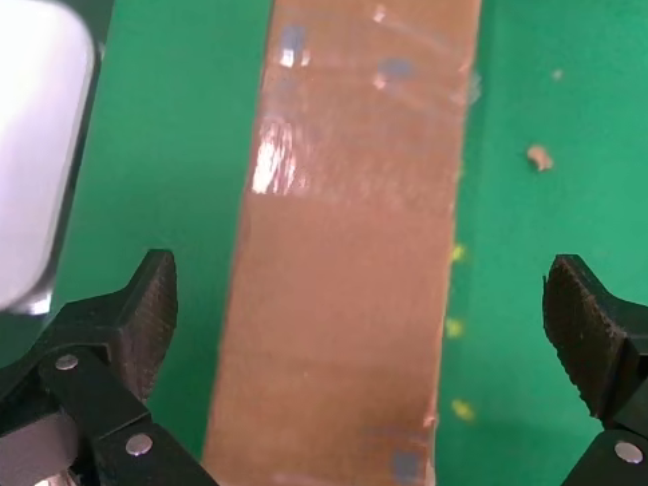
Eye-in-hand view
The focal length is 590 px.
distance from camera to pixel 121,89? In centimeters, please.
42.0 centimeters
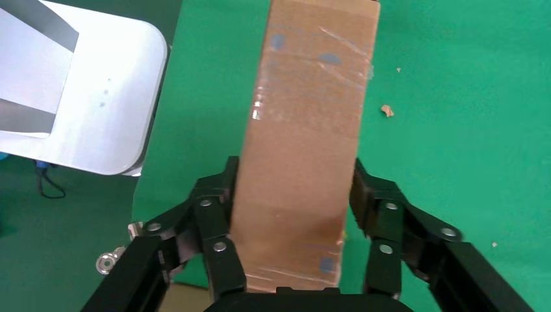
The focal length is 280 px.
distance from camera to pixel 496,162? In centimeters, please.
34.5 centimeters
